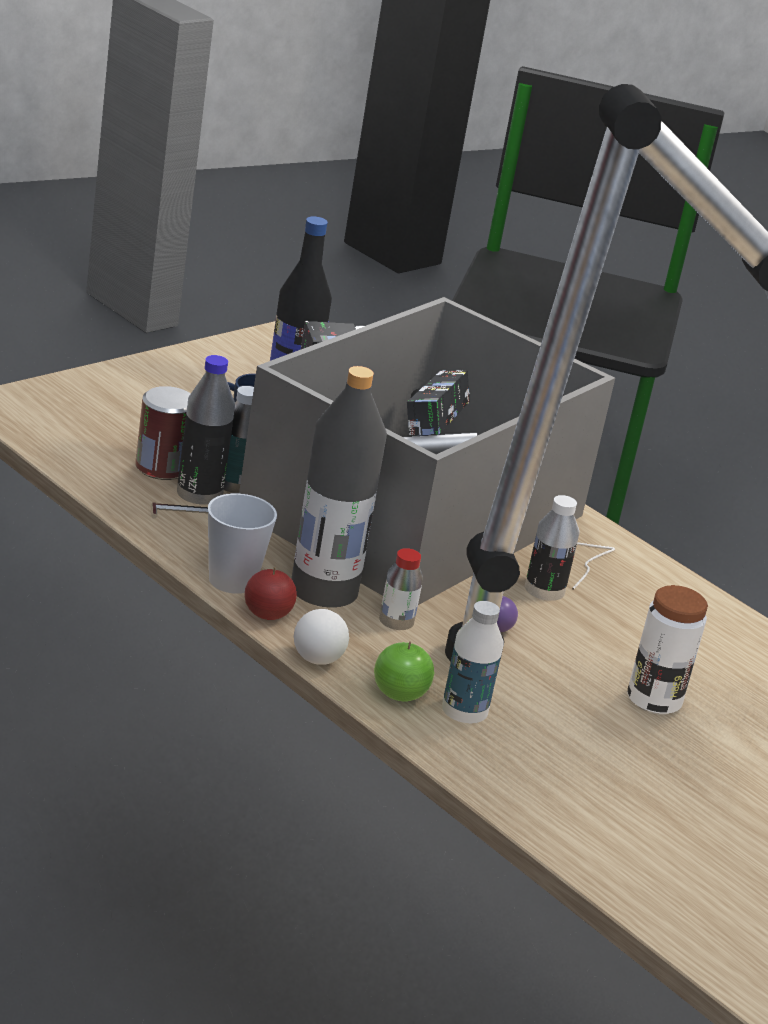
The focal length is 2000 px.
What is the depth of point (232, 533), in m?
2.457
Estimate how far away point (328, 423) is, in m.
2.416
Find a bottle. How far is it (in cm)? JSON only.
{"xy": [340, 496], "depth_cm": 244.0}
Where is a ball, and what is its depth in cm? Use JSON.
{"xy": [321, 636], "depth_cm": 236.6}
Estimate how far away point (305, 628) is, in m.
2.374
